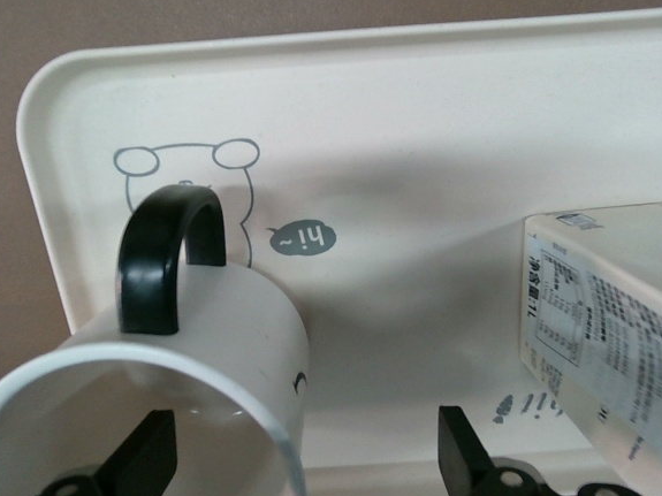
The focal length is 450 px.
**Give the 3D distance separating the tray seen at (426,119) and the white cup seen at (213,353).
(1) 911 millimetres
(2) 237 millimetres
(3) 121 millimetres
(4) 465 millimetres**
(3)

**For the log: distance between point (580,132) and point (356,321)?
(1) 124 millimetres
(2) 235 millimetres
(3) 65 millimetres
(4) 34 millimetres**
(1)

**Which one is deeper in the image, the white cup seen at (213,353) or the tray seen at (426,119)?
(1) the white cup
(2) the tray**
(2)

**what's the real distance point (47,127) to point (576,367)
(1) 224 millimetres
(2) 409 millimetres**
(1)

